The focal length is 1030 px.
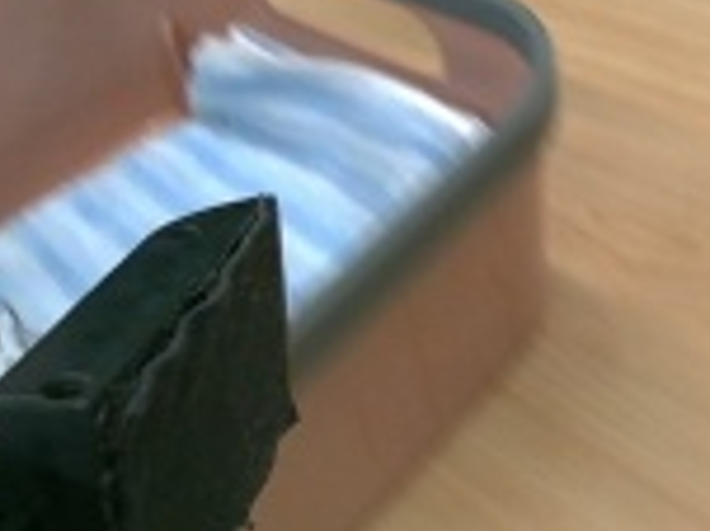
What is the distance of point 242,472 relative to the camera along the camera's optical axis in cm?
8.8

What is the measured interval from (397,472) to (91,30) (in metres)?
0.185

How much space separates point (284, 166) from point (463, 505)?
0.115 metres

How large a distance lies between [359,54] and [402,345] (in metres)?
0.113

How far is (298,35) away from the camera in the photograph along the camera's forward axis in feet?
1.054

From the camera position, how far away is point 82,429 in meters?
0.067

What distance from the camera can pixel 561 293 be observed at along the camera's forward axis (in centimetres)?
29.4

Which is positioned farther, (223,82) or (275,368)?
(223,82)

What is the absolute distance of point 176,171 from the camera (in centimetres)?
32.6

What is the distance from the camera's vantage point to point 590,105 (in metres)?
0.346

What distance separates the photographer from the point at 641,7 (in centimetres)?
37.9

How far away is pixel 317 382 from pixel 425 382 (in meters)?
0.048

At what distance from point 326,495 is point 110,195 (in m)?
0.131

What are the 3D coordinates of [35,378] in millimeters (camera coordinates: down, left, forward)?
(7, 20, 71)

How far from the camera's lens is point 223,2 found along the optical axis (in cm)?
33.8

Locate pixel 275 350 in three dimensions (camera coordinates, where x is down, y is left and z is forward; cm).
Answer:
(0.7, 0.7, 9.5)

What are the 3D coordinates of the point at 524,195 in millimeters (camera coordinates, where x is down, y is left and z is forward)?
(-16, -39, 234)

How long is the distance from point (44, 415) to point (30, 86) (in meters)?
0.300

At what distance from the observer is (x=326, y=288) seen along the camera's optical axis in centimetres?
19.6
